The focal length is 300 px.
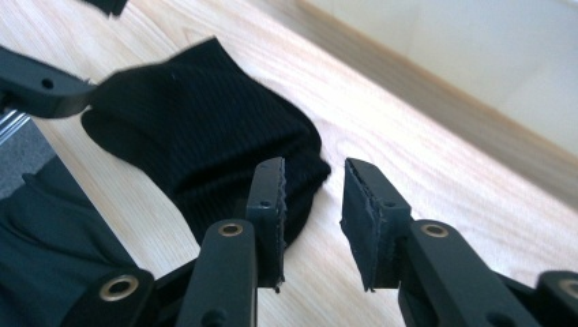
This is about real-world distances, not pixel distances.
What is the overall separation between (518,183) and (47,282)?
1.035ft

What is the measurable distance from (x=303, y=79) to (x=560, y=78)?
126mm

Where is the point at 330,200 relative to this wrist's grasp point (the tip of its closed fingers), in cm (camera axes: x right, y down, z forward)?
(1.4, 1.4, 5.1)

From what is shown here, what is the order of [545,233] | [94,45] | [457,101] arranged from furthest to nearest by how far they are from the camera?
1. [94,45]
2. [457,101]
3. [545,233]

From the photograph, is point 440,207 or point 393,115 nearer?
point 440,207

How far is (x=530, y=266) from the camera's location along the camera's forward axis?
0.138 meters

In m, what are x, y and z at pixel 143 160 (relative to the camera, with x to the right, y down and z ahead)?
(-0.087, -0.002, 0.178)

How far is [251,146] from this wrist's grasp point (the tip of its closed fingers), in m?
0.055

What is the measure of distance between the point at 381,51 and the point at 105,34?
21.5 cm

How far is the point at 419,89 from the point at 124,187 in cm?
19.2

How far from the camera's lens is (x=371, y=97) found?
0.180 meters

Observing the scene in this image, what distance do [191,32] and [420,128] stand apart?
177 mm

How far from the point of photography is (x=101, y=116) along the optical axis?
17.7 cm

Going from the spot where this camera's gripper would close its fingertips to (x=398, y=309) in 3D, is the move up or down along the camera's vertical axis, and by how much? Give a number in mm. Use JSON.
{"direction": "down", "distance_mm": 63}

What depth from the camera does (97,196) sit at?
18.9 centimetres

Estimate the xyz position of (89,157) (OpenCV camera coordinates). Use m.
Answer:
(-0.136, -0.004, 0.200)

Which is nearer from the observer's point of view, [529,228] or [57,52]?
[529,228]

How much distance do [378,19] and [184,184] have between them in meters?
0.143

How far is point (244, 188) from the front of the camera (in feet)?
0.524

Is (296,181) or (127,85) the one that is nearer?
(296,181)

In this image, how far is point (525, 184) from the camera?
0.150 meters

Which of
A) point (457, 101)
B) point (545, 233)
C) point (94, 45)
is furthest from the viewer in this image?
point (94, 45)

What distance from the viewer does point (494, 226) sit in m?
0.146

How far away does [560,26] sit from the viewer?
10.6 centimetres

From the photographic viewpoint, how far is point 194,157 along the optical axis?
6.37 inches

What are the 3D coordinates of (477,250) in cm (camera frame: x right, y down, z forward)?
(9.2, 4.3, 14.4)

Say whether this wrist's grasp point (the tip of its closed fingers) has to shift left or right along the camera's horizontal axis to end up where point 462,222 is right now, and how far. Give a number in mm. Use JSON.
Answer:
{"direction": "right", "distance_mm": 79}
